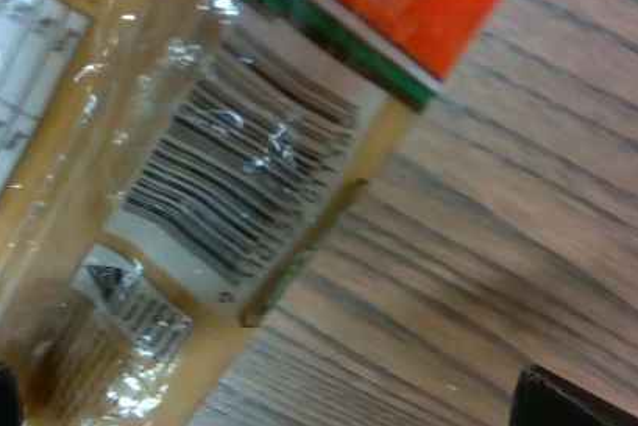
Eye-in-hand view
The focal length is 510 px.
### Quick check: width of the barcode @ (234,180), in centimeters? Answer in JSON.
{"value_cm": 3.3}

